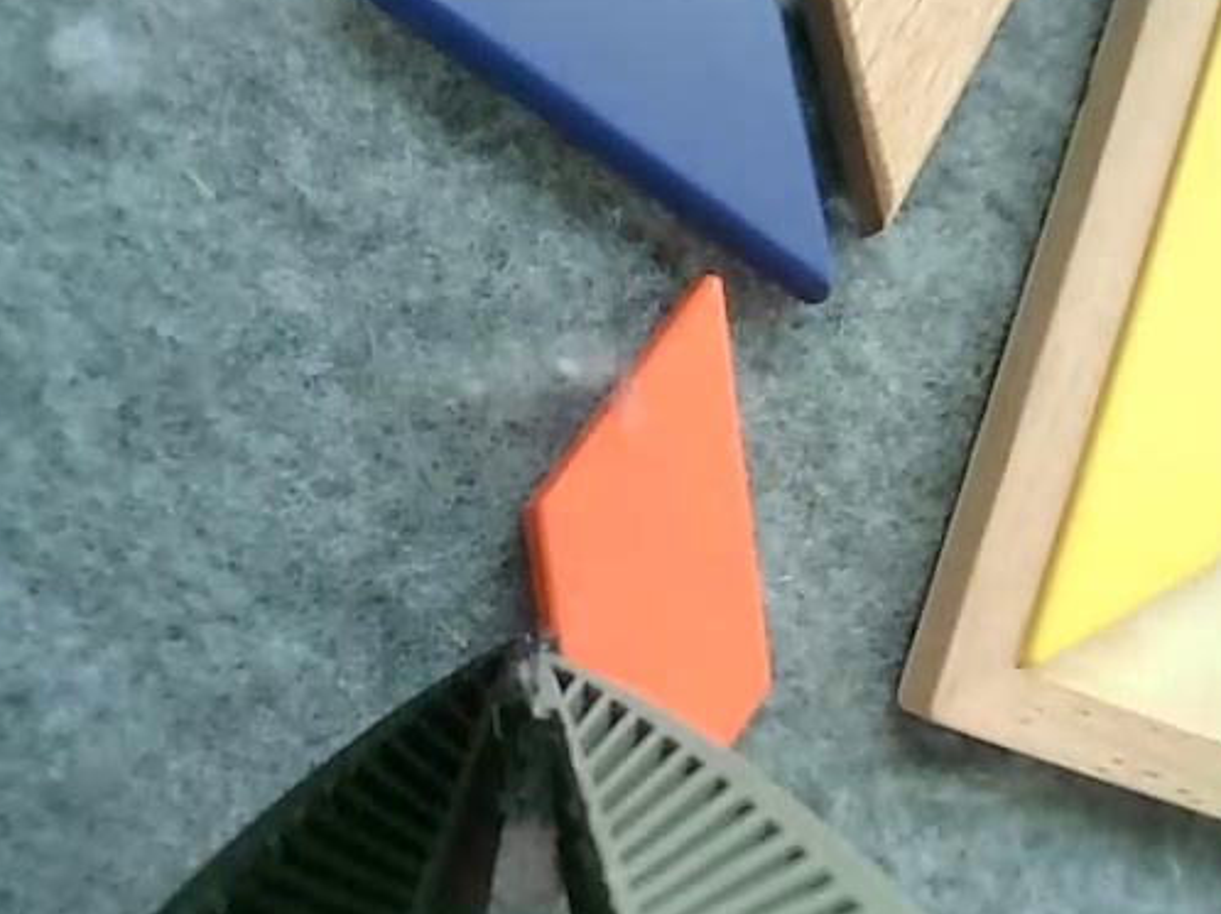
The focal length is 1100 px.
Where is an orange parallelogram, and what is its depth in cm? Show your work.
Location: (650, 530)
Opposite edges: (525, 532), (752, 505)
Apparent span = √((752 − 525)² + (532 − 505)²) = 229 px
Actual span ≈ 2.6 cm
Depth = focal length × actual span / apparent span = 1100 × 2.6 / 229 = 12.5 cm
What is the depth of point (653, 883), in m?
0.090
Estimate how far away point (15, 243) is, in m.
0.113
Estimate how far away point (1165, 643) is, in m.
0.145
